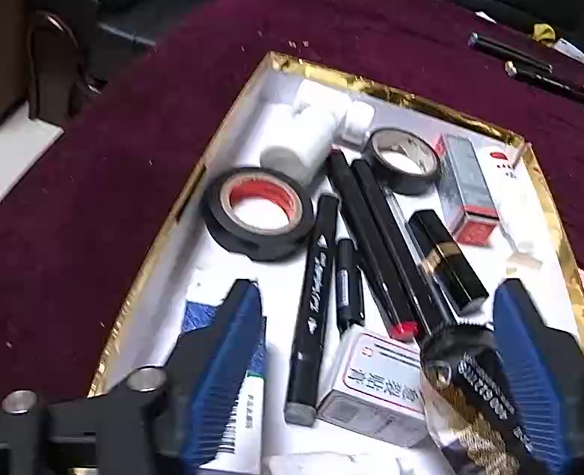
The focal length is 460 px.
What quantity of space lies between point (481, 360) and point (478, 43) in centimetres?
55.7

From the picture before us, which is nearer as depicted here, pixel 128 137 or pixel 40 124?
pixel 128 137

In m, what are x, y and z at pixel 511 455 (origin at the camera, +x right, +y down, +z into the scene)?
(0.072, 0.080, 0.134)

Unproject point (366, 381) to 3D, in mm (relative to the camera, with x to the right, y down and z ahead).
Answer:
(27, 56, 170)

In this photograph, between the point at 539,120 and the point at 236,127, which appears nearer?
the point at 236,127

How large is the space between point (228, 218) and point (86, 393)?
0.114m

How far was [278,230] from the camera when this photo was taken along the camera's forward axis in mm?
239

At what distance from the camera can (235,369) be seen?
99 millimetres

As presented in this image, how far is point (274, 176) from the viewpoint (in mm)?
263

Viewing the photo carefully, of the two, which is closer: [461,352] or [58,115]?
[461,352]

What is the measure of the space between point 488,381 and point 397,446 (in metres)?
0.067

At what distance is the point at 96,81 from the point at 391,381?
127.1 cm

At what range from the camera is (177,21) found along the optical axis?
45.02 inches

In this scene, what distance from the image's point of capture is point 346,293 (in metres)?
0.229

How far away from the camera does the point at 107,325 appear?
19.3cm

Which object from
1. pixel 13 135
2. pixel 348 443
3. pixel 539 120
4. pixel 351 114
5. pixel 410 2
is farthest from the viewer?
pixel 13 135

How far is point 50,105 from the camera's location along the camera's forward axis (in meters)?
1.267

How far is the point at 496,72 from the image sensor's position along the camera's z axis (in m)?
0.531

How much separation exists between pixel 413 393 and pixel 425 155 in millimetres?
205

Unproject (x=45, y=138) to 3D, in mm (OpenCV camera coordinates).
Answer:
(-776, -272, 1255)

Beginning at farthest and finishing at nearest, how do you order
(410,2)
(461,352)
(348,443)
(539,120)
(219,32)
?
(410,2) > (539,120) > (219,32) > (348,443) > (461,352)

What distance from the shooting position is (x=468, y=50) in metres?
0.554

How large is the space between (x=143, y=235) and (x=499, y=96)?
434 mm
